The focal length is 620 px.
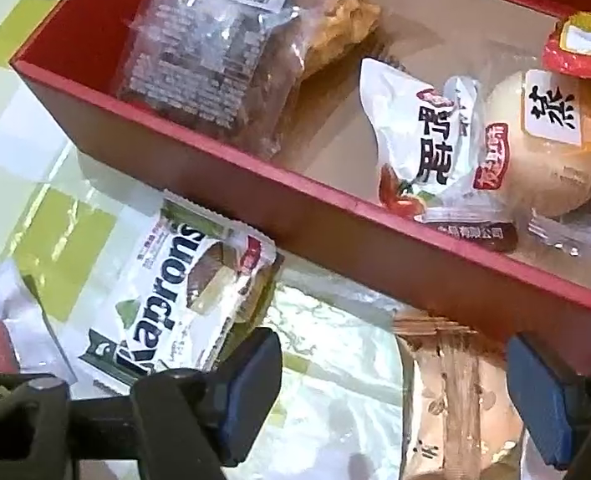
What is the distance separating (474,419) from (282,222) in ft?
0.33

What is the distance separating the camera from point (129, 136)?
236 mm

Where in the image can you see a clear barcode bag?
[221, 20]

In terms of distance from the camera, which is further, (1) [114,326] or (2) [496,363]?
(1) [114,326]

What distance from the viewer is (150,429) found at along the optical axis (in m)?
0.08

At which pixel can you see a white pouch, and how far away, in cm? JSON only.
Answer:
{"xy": [430, 137], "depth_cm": 24.5}

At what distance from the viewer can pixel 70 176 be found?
0.30m

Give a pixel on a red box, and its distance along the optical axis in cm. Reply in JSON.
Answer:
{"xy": [471, 279], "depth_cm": 18.6}

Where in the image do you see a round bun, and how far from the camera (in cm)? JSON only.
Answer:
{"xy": [552, 151], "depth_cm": 20.5}

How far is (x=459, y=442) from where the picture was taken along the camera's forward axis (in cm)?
21.0

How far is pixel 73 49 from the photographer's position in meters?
0.27

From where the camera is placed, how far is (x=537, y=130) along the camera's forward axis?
209 mm

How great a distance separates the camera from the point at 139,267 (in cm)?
25.5

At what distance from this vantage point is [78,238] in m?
0.28

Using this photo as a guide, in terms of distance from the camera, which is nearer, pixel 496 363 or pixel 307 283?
pixel 496 363

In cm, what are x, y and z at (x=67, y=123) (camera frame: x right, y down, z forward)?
(-10.5, -5.1, 26.7)

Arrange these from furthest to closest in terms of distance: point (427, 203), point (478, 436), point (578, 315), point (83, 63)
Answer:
point (83, 63) → point (427, 203) → point (478, 436) → point (578, 315)

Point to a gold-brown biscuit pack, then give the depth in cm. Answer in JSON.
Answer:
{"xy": [455, 421], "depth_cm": 21.3}

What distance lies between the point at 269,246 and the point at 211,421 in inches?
6.15

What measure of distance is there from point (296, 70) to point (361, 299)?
0.10 metres

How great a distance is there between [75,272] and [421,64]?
0.624 feet

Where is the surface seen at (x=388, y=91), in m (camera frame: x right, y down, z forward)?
(0.038, -0.062, 0.254)
